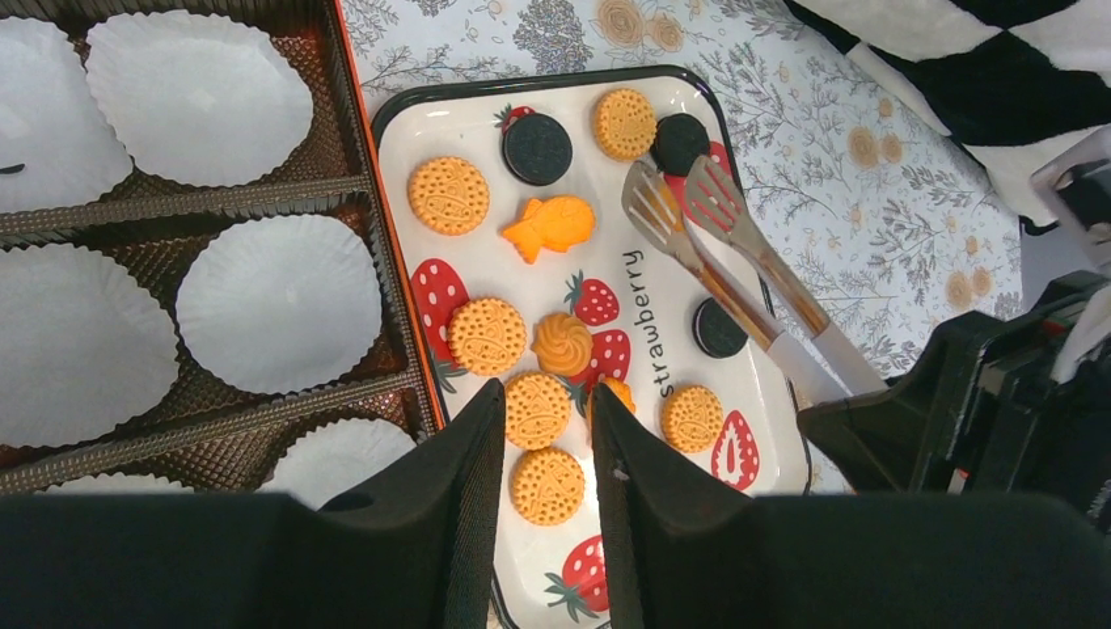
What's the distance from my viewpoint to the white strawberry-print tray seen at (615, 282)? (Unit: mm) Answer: Approx. 392 millimeters.
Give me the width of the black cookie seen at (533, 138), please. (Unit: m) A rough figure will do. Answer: Approx. 0.05 meters.
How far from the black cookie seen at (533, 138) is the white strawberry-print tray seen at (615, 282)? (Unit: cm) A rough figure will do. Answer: Approx. 11 centimeters.
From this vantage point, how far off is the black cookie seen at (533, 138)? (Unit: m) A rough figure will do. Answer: Approx. 0.37 meters.
